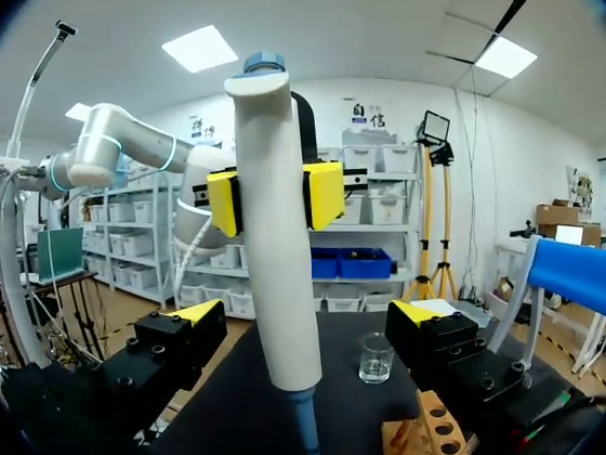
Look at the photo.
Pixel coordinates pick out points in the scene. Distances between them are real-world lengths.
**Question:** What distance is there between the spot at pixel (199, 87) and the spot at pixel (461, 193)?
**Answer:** Best guess: 11.0 feet.

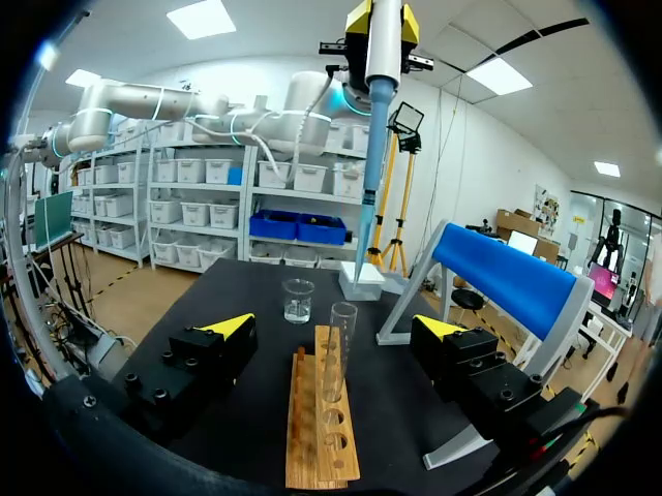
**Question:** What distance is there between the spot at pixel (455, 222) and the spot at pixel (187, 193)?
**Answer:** Best guess: 11.1 feet.

